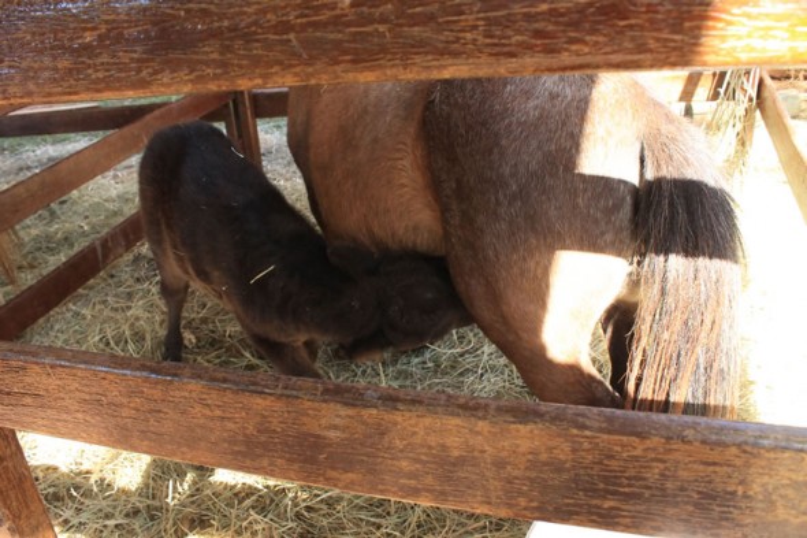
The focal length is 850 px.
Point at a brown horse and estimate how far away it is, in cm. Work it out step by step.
Pixel: (543, 223)
Opposite edges: (297, 88), (732, 326)
Apparent span = √((732 − 297)² + (326 − 88)²) = 496 px
Actual span ≈ 95.0 cm
Distance from the camera = focal length × actual span ÷ apparent span = 850 × 95.0 ÷ 496 = 162.8 cm
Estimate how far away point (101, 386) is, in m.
1.277
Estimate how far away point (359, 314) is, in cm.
205.5
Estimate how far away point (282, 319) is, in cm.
214.3
